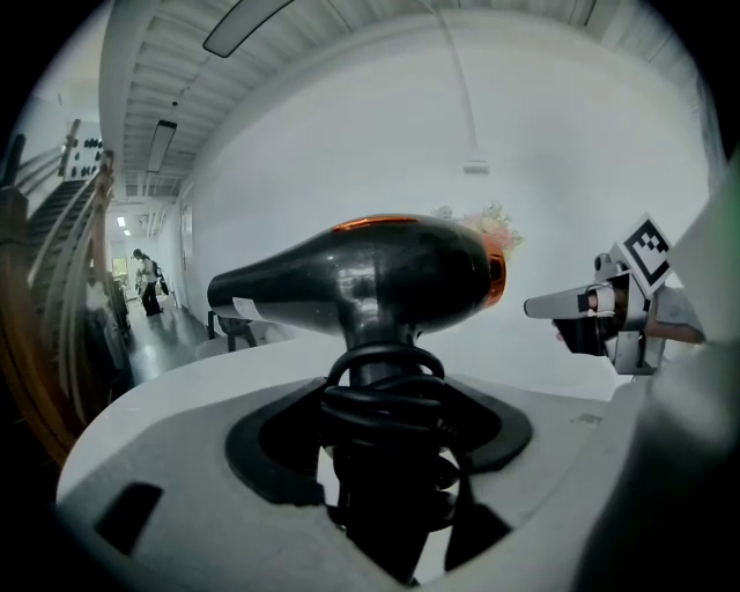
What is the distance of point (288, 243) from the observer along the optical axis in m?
0.910

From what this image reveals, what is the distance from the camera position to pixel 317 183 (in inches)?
29.93

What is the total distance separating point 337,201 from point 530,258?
817 mm

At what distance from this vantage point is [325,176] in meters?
0.735

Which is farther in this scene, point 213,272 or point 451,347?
point 213,272

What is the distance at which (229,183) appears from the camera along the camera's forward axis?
1088 millimetres

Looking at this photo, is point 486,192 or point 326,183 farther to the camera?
point 326,183

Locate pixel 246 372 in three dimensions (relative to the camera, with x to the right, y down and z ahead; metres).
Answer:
(-0.272, 0.171, 0.309)

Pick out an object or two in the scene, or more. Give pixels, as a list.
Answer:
- coiled cord [383,405]
- dryer [359,278]

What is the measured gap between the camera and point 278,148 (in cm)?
81.8

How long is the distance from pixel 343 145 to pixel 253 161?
2.643 ft

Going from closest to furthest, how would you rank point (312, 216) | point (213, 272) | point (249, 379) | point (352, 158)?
point (249, 379)
point (352, 158)
point (312, 216)
point (213, 272)

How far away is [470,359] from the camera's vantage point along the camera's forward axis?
37.2 centimetres

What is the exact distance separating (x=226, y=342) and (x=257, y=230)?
803mm

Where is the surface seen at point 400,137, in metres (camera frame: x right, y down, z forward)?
(0.112, -0.643, 0.567)

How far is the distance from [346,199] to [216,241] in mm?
1501

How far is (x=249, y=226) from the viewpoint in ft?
3.419

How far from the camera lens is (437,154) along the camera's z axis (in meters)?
0.534
